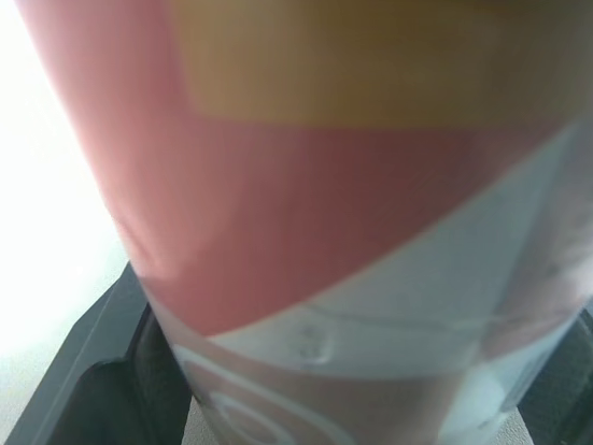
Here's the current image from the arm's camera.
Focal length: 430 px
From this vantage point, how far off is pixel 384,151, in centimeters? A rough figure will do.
4 centimeters.

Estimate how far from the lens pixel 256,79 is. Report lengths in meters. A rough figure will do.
0.04 meters.

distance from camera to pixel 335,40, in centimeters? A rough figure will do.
3 centimeters.

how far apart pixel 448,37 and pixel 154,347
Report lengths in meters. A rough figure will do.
0.06 meters.

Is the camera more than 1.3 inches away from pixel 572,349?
Yes.

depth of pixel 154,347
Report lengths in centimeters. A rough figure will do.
6 centimeters.

